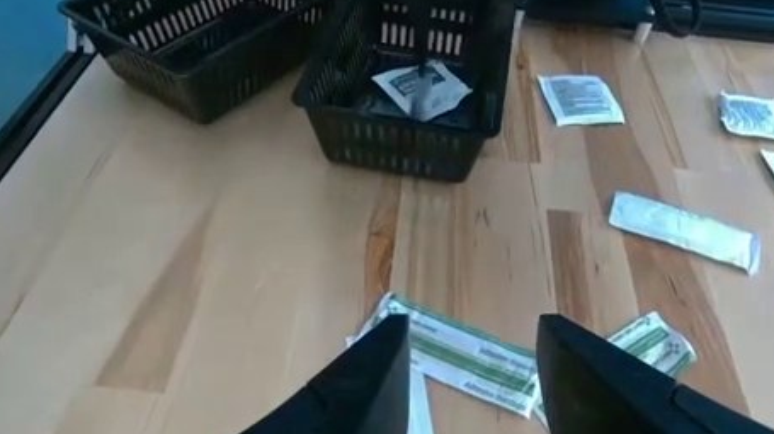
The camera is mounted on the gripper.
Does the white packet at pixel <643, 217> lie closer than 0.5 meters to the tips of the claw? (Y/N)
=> Y
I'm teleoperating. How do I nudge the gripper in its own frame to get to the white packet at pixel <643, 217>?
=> right 0.118 meters, down 0.048 meters and forward 0.221 meters
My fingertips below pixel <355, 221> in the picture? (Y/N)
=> Y
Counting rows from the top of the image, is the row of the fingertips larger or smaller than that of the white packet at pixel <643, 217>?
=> larger
